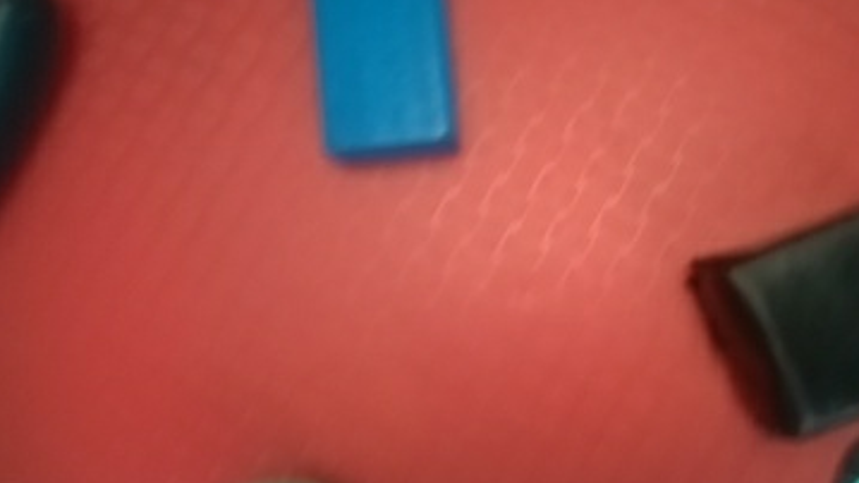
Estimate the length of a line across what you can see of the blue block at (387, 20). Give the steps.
Real size ≈ 2.8 cm
Edges: (316, 27), (445, 15)
Size in pixels = √((445 - 316)² + (27 - 15)²) = 130 px
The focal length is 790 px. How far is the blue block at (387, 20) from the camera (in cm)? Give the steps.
Distance = focal length · real size / size in pixels = 790 · 2.8 / 130 = 17.0 cm
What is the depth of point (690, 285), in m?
0.185
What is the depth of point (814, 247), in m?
0.162
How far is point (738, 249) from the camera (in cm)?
18.4
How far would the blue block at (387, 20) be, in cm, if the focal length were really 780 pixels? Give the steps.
Distance = focal length · real size / size in pixels = 780 · 2.8 / 130 = 16.8 cm
